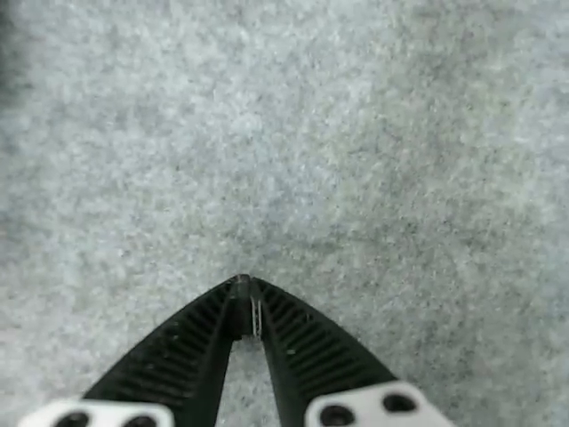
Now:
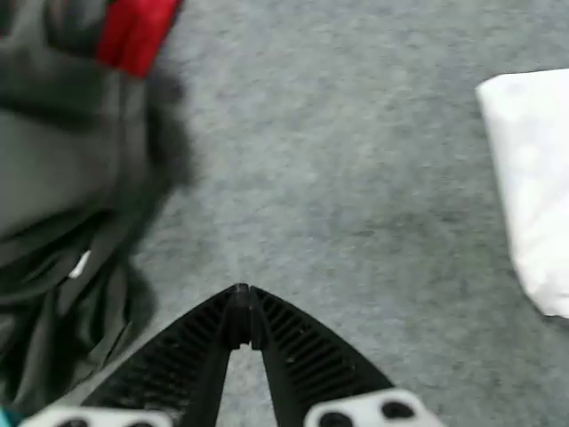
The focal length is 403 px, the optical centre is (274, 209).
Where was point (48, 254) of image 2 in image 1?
out of view
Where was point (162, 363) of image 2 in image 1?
on the gripper
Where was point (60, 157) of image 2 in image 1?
out of view
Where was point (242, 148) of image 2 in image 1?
[121, 47]
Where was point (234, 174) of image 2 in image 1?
[96, 99]
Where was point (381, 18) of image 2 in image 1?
out of view
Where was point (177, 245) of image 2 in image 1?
out of view
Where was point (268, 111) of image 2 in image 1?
out of view
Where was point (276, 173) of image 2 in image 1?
[182, 114]
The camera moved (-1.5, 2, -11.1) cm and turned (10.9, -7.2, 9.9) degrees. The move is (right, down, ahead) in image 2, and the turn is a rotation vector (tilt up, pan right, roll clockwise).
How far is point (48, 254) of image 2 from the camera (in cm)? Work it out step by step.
Same point in image 1: out of view, so can't triangulate
Estimated depth ~ 20.1 cm
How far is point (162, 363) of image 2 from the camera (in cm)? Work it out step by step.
Same point in image 1: it moves with the camera, so can't triangulate
Estimated depth ~ 8.9 cm
